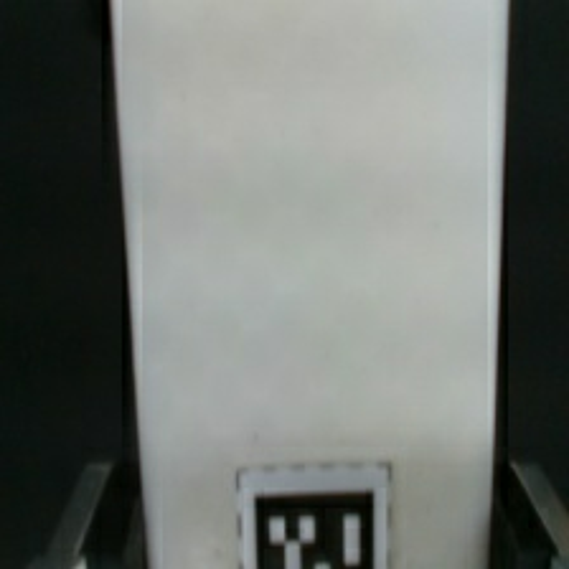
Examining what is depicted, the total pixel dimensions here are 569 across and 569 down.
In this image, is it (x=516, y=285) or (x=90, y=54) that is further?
(x=516, y=285)

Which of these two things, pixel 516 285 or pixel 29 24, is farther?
pixel 516 285

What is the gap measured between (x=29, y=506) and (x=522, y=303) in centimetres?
30.8

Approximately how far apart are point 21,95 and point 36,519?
0.140 meters

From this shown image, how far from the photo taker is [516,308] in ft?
0.813

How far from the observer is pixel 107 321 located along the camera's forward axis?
0.760ft

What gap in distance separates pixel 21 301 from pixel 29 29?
8.3 cm

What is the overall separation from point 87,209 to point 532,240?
10.18 inches

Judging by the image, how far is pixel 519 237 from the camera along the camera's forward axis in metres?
0.241

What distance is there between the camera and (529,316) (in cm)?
24.9

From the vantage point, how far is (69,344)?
0.231m

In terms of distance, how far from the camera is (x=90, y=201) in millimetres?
222

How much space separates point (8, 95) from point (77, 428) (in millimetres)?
110

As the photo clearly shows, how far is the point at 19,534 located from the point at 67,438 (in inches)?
1.89

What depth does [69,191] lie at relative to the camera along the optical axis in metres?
0.221

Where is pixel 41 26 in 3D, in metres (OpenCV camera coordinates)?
(-0.129, -0.074, 0.210)

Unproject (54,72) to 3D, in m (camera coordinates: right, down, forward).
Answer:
(-0.124, -0.062, 0.213)

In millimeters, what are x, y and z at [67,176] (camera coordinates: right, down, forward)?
(-121, -32, 220)

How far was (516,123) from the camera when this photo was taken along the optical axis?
0.233 meters

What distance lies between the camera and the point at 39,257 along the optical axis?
0.224 metres
